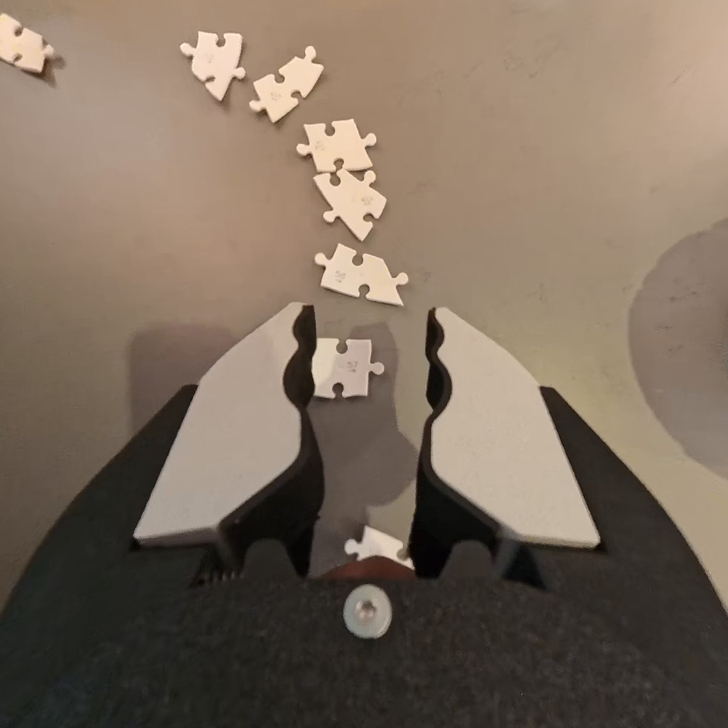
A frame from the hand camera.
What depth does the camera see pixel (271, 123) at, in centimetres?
19.6 centimetres
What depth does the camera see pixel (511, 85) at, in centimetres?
19.5 centimetres
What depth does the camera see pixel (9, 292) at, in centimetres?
19.1 centimetres
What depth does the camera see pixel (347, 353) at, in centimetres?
18.4 centimetres
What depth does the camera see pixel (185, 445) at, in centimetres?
7.8 centimetres
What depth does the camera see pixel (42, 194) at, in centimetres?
19.5 centimetres
